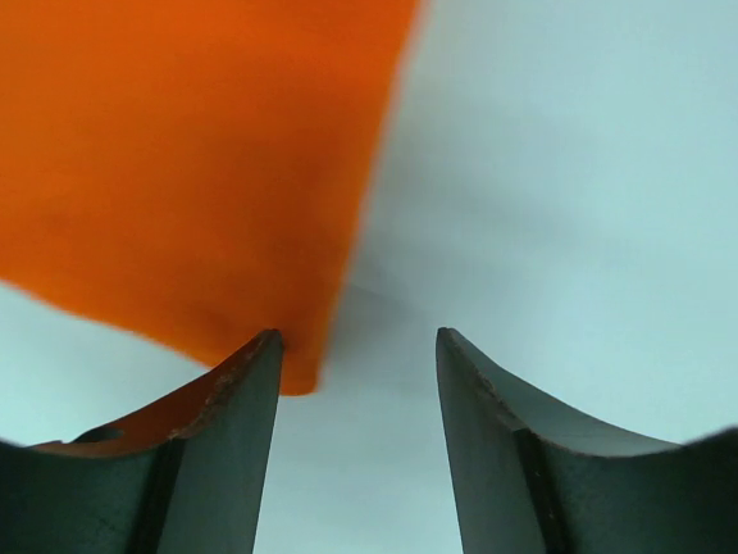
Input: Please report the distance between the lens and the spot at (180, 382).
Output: 19.8 centimeters.
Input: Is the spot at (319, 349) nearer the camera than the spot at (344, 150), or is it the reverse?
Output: The spot at (344, 150).
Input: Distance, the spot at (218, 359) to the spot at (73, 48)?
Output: 10.6 centimeters.
